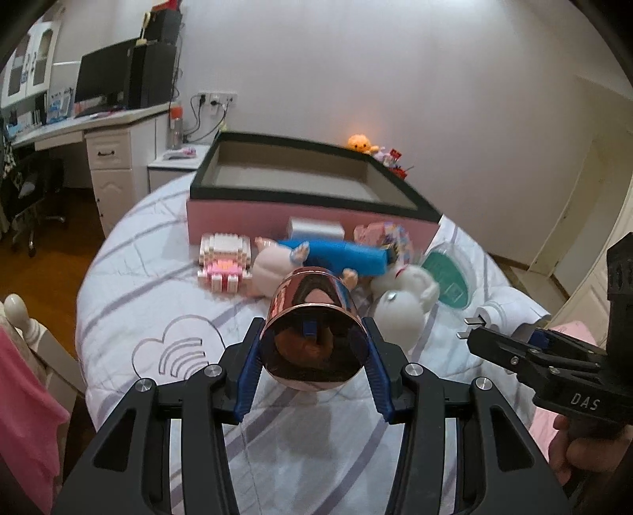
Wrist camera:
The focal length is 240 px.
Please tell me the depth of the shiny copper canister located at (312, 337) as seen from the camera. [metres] about 0.091m
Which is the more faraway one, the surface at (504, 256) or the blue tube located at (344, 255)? the surface at (504, 256)
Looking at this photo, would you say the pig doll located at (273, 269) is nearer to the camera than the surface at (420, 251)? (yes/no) yes
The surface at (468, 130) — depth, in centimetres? about 126.3cm
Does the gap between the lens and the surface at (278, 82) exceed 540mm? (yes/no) yes
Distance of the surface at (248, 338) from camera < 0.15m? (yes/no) yes
